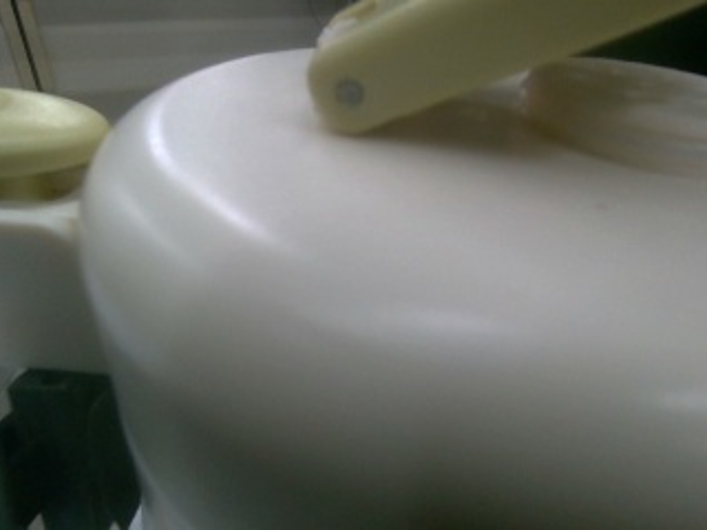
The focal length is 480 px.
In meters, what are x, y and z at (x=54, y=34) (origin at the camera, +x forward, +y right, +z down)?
(1.120, -0.693, -0.535)

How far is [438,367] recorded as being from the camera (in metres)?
0.042

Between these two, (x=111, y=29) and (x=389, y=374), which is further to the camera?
(x=111, y=29)

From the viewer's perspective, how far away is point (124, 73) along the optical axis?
4.064 ft

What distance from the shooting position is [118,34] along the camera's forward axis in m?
1.189

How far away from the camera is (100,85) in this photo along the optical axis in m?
1.220

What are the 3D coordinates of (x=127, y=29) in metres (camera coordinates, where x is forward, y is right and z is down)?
(1.194, -0.561, -0.583)

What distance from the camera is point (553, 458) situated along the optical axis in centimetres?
4.0

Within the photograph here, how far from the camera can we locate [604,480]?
4.0 cm

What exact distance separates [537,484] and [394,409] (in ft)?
0.045

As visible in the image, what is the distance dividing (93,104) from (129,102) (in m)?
0.084

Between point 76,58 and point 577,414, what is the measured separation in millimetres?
1414

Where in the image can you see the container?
[449,332]

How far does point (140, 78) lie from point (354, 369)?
4.684 feet

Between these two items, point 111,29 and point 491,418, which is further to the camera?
point 111,29

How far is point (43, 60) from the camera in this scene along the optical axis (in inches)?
44.35

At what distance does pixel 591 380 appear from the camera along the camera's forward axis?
4.1cm
